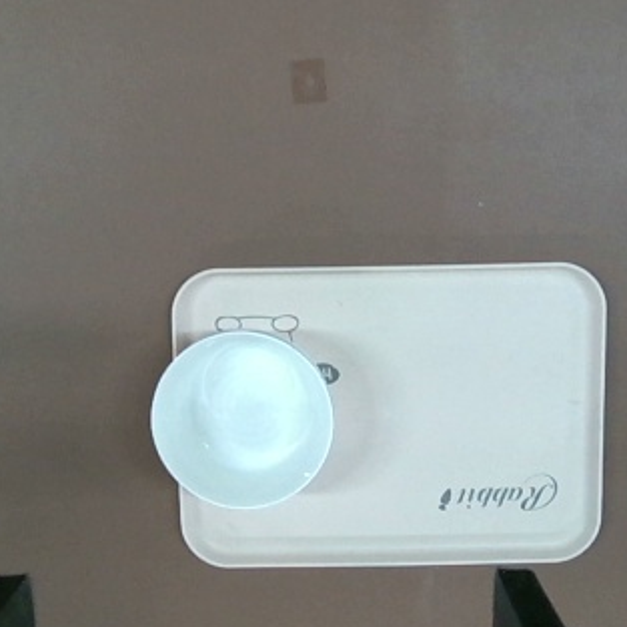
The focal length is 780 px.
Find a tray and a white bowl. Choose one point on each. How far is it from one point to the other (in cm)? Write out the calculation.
Tray: pixel (463, 369), depth ≈ 55.8 cm
White bowl: pixel (241, 409), depth ≈ 54.6 cm
Difference across the image ≈ 16.1 cm
Depth difference = 55.8 − 54.6 = 1.2 cm
Total distance = √(difference across the image² + depth difference²) = √(16.1² + 1.2²) = 16.1 cm
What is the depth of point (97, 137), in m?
0.545
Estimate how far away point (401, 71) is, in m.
0.536
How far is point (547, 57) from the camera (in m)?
0.534
